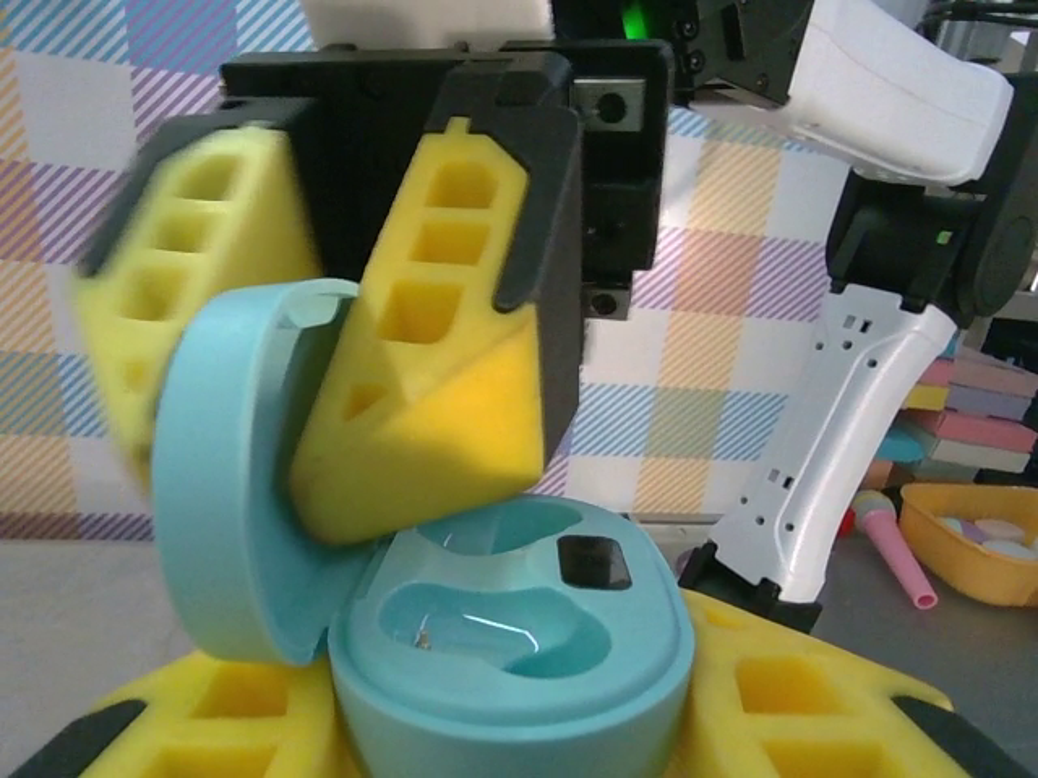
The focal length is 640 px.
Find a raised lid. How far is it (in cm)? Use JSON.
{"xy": [227, 470], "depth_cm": 6.0}
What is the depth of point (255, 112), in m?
0.12
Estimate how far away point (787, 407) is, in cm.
40.2
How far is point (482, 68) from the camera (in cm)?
10.9
